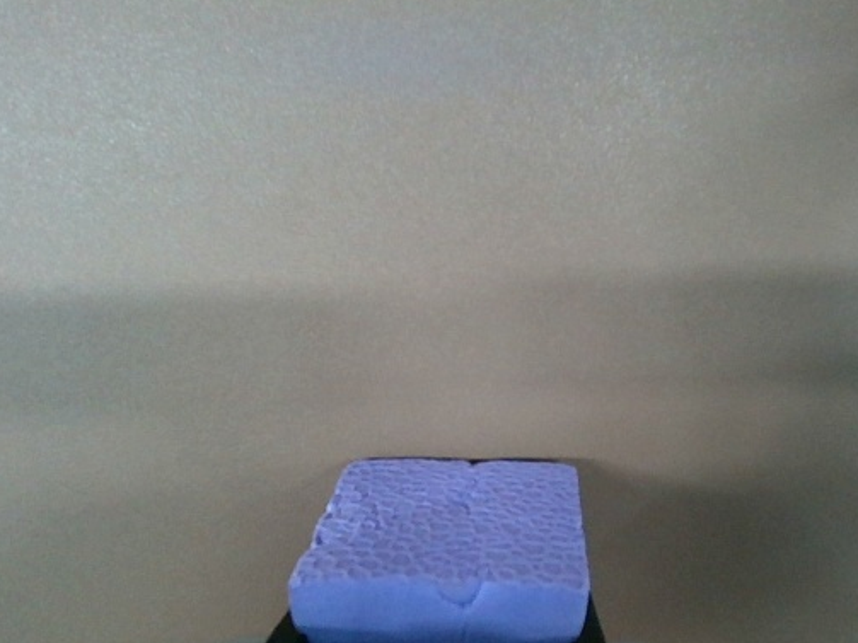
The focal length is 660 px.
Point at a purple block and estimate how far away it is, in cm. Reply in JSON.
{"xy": [440, 584], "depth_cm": 11.4}
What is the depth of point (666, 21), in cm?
15.0
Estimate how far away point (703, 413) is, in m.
0.17
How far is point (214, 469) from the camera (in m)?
0.17
